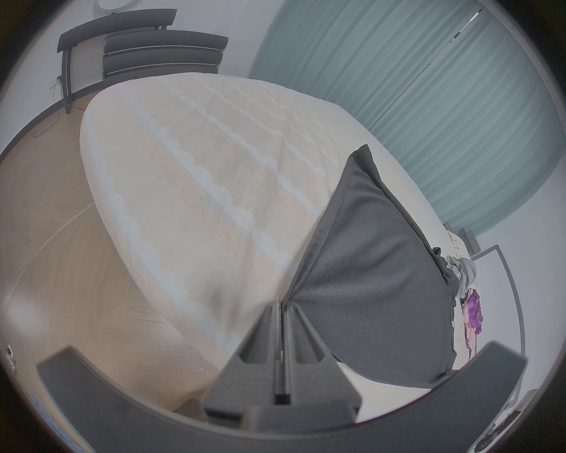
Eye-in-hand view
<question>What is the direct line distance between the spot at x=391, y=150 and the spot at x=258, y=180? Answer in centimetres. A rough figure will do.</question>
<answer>161</answer>
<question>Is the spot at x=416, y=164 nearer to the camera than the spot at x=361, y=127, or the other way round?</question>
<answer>spot at x=361, y=127</answer>
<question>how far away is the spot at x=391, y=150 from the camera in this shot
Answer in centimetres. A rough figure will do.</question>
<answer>117</answer>
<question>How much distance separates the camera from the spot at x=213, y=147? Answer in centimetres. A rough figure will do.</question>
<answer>15</answer>
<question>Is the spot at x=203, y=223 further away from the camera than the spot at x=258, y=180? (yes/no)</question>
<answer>No.</answer>
